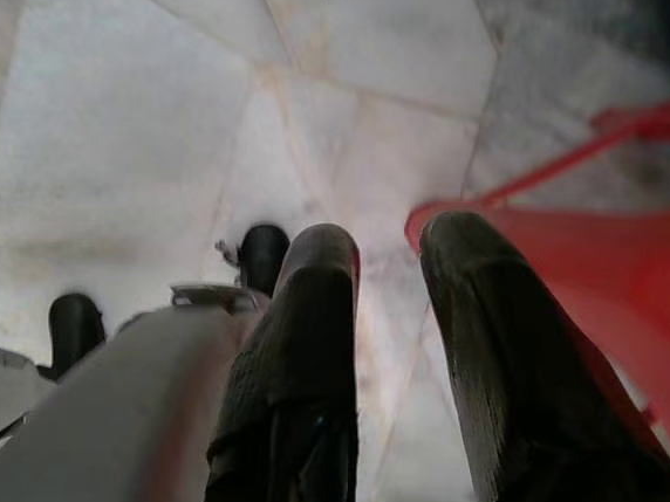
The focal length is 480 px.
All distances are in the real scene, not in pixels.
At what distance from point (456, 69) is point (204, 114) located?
1.131 ft

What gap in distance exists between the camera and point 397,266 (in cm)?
66.4

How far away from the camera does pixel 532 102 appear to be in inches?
25.07

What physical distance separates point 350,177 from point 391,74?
5.86 inches

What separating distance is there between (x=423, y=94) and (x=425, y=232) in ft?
1.908

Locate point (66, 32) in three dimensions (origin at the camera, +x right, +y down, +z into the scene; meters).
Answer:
(-0.357, -0.291, 0.613)

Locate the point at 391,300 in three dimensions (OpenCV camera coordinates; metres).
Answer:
(0.080, 0.069, 0.670)

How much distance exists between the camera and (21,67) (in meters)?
0.616

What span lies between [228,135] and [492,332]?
0.618m

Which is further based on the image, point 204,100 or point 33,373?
point 204,100

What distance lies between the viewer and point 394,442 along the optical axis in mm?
694

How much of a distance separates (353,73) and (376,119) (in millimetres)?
70

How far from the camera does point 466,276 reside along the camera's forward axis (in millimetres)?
73

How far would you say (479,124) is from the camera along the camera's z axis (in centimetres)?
64.1

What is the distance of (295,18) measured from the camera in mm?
619

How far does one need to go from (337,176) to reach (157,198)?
24.8 centimetres

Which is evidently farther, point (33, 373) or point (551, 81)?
point (551, 81)

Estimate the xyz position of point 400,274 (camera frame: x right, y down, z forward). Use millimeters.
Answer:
(91, 32, 666)

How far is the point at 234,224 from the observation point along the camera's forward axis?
64.9 cm

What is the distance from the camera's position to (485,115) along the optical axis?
0.639 m
